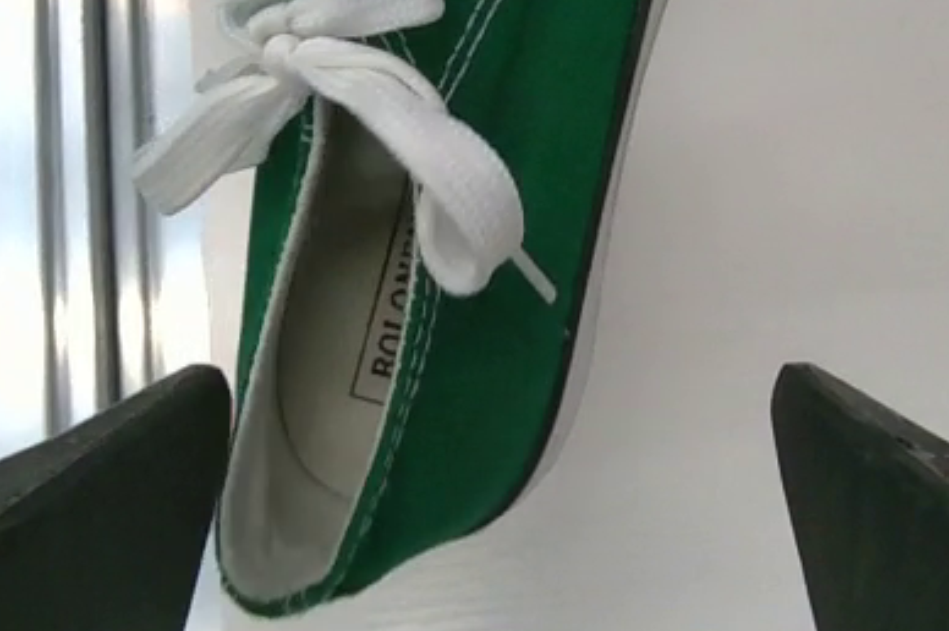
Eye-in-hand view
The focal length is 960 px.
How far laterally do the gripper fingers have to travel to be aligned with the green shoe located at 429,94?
0.9 cm to the left

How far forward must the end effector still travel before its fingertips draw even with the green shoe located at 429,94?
2.0 cm

